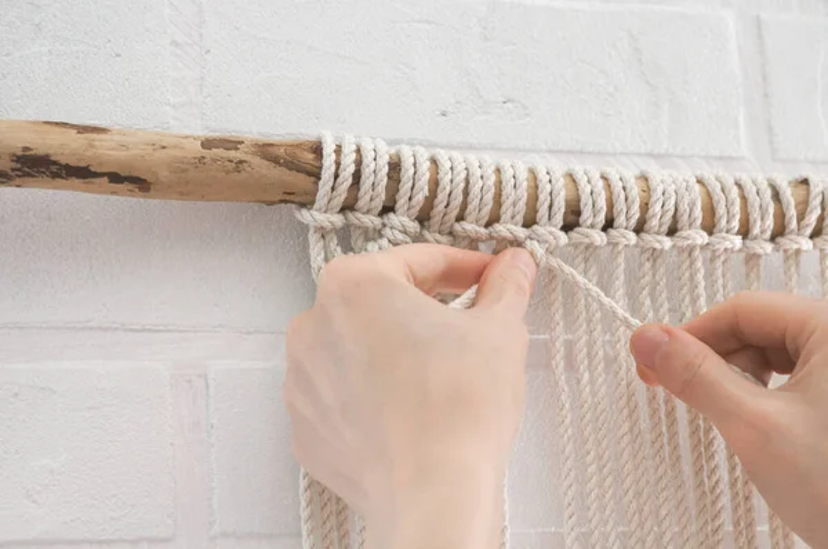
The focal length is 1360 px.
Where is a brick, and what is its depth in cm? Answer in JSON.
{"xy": [251, 454], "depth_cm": 58.2}
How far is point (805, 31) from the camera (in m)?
0.69
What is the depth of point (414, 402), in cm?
48.5
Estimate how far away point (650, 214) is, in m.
0.60
